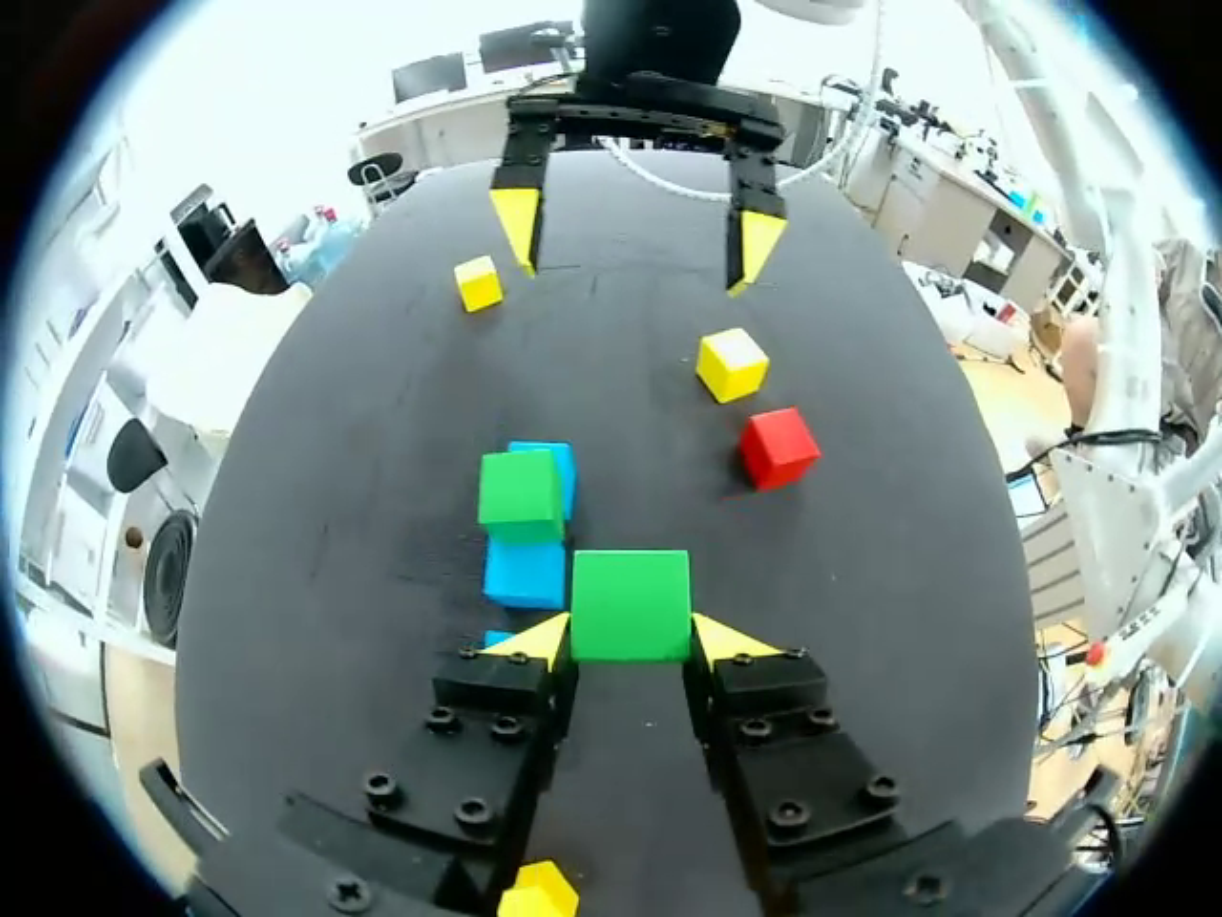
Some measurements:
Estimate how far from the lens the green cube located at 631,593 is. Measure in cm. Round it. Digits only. 10
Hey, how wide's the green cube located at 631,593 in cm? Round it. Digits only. 3
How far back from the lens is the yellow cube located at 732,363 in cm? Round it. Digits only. 22
